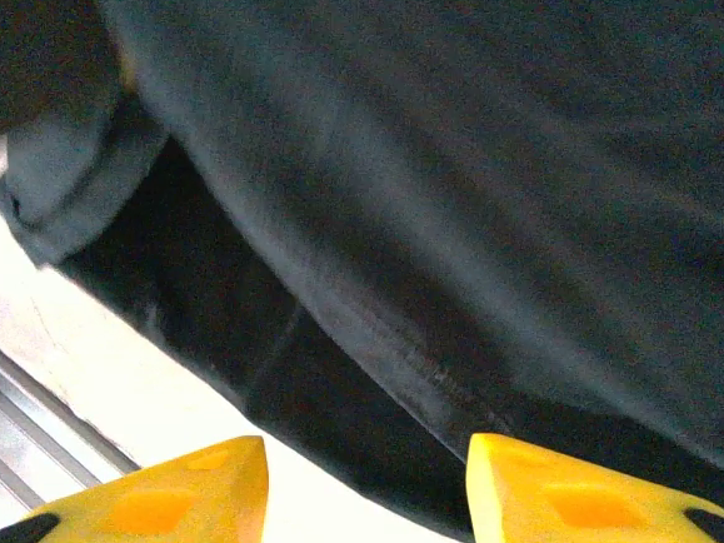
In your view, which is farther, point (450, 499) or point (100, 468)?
point (100, 468)

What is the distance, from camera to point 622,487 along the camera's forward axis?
0.068 metres

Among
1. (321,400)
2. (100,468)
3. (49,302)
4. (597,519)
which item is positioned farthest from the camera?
(49,302)

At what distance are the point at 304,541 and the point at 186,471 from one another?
0.593ft

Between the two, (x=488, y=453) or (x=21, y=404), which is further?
(x=21, y=404)

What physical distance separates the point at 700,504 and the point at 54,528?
0.083m

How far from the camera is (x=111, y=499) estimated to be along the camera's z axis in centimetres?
6.8

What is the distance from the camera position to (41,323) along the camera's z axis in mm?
293

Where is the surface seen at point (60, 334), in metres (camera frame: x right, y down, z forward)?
(-0.179, 0.037, 0.287)

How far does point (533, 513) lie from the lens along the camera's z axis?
0.063 meters

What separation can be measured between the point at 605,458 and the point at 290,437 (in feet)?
0.449

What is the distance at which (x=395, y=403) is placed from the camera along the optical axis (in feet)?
0.740

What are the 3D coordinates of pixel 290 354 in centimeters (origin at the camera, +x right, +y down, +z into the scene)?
(-3.5, 4.1, 24.0)

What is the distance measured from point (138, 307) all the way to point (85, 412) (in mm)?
70

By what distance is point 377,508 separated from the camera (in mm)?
223

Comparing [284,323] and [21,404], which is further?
[21,404]

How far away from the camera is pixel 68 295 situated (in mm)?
292

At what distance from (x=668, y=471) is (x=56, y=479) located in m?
0.300

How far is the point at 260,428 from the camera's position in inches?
9.40

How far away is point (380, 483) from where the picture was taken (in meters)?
0.218

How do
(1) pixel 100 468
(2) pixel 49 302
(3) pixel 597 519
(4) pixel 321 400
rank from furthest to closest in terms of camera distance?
1. (2) pixel 49 302
2. (1) pixel 100 468
3. (4) pixel 321 400
4. (3) pixel 597 519

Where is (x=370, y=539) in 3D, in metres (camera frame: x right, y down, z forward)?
(0.004, 0.122, 0.222)

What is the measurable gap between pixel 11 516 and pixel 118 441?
0.262 feet
